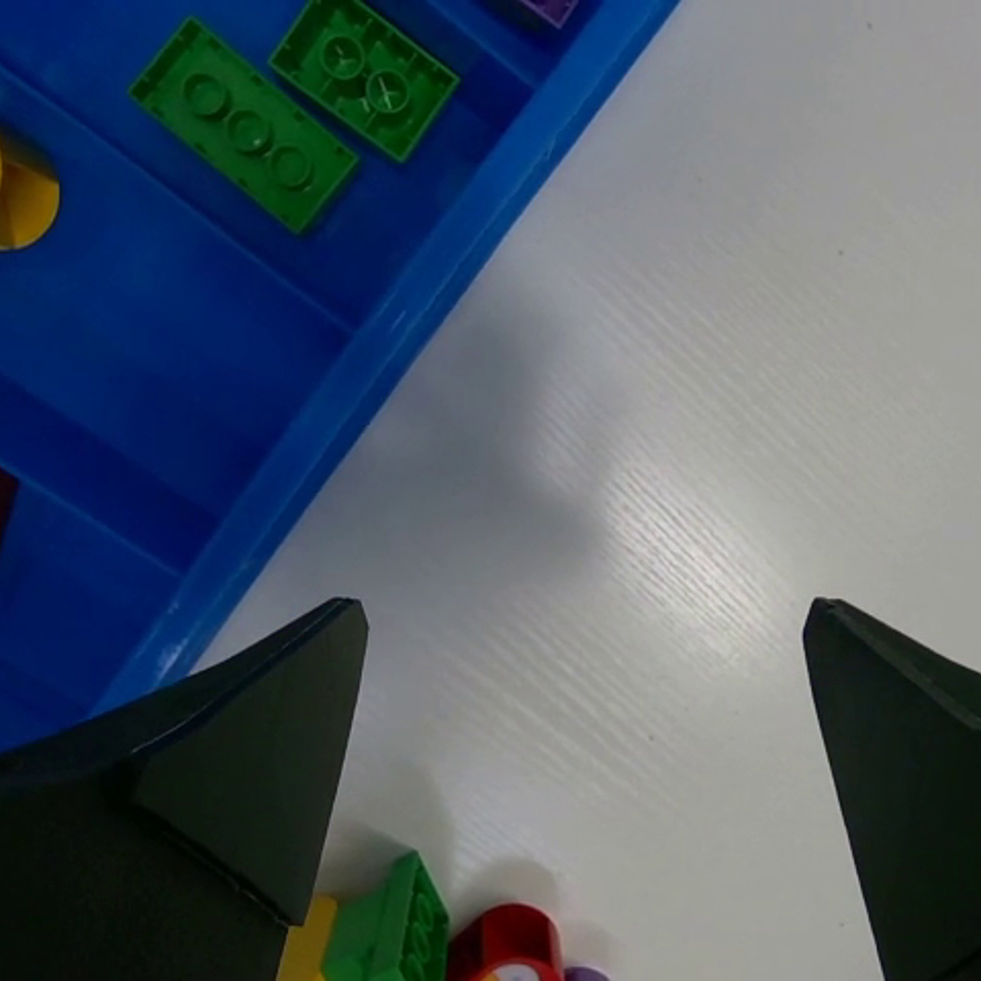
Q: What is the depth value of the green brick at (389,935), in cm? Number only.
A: 26.0
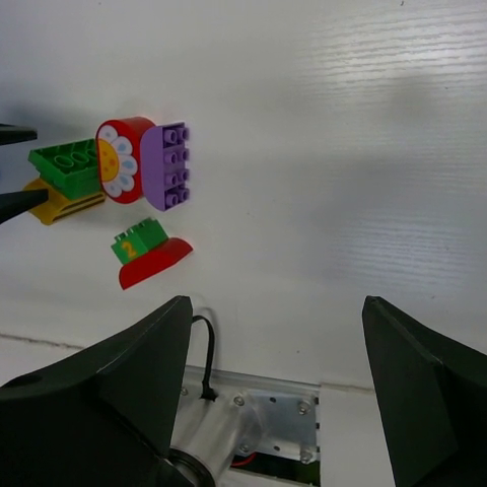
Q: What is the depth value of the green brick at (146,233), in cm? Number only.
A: 32.8
